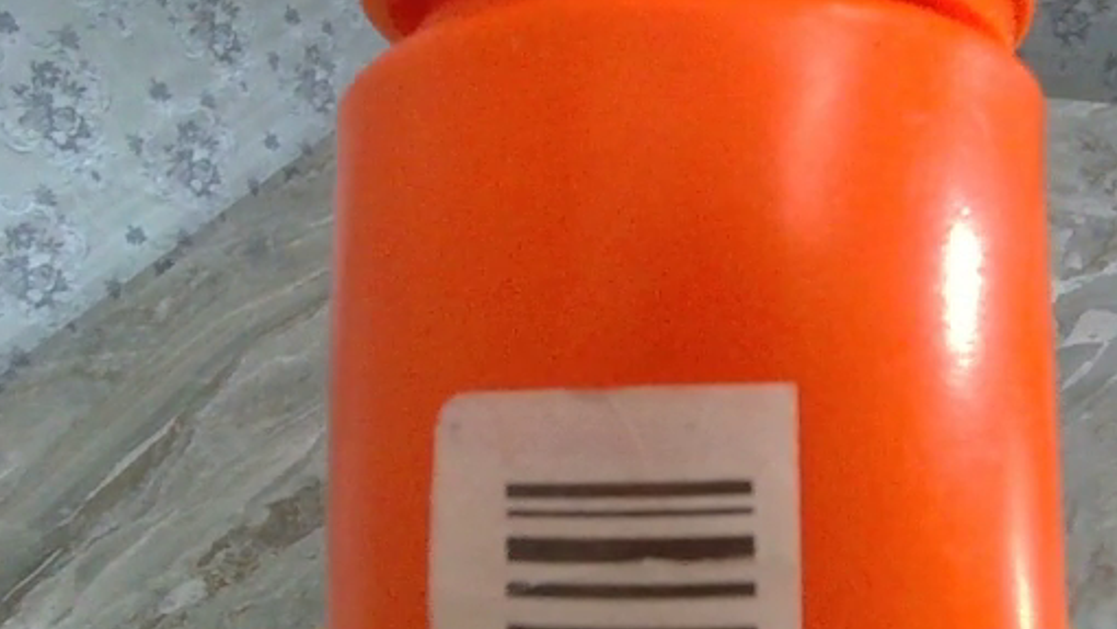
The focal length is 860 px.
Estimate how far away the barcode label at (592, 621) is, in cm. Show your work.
True span ≈ 2.0 cm
Edges: (432, 625), (800, 618)
Apparent span = √((800 - 432)² + (625 - 618)²) = 368 px
Depth = focal length × true span / apparent span = 860 × 2.0 / 368 = 4.7 cm
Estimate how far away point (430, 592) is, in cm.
4.7
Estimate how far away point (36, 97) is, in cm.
44.8
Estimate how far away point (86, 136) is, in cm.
47.5
